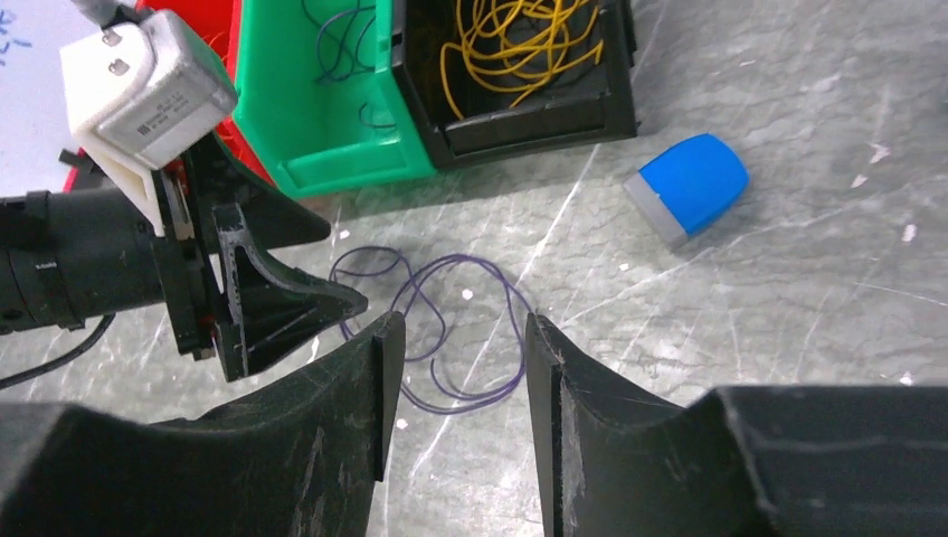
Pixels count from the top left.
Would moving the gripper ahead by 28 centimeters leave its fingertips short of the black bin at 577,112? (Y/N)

N

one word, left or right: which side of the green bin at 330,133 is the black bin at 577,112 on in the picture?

right

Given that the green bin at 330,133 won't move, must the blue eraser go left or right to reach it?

left

